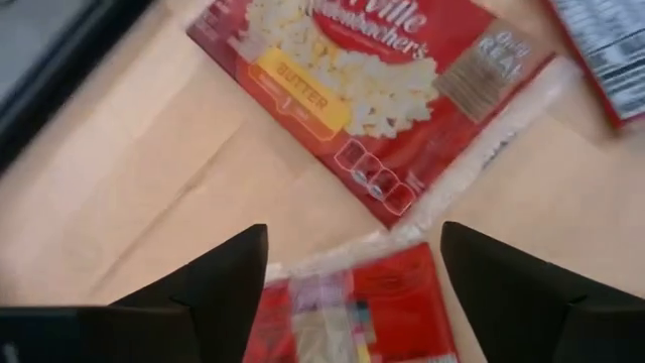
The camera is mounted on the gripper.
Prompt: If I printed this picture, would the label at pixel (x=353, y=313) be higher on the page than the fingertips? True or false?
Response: false

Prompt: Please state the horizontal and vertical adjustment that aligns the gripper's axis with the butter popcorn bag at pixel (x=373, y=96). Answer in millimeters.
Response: right: 13 mm and up: 42 mm

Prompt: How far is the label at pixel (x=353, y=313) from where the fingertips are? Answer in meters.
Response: about 0.055 m

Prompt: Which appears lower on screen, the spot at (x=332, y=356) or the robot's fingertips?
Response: the spot at (x=332, y=356)

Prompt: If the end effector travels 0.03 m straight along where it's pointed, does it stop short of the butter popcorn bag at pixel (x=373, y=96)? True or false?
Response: true

